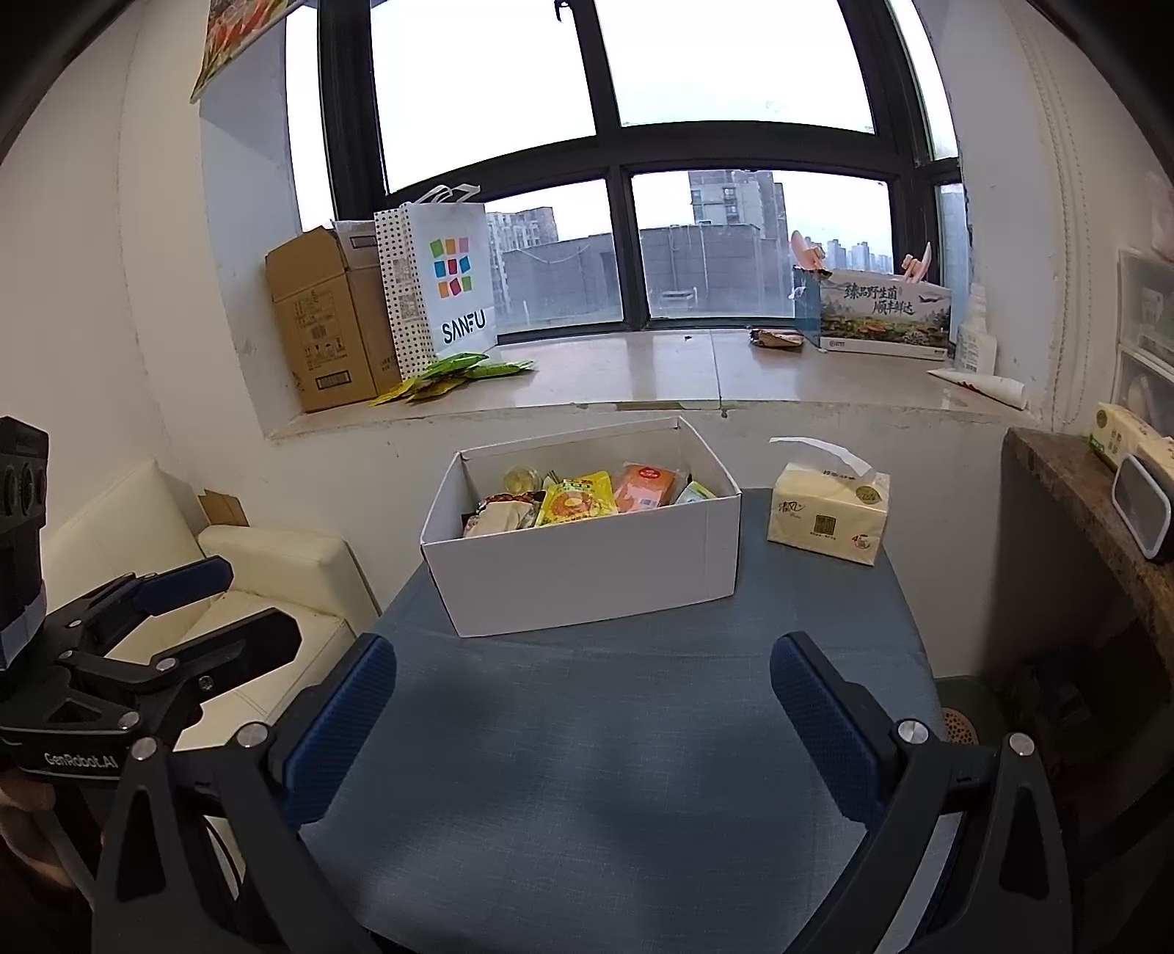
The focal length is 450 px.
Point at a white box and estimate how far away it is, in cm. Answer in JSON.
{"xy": [625, 564], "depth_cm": 40.1}
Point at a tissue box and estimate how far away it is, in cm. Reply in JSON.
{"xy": [821, 511], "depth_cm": 43.5}
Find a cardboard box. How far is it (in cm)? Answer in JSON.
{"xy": [323, 276], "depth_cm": 71.4}
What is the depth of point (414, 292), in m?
0.821
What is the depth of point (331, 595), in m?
0.869
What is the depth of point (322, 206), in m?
0.913
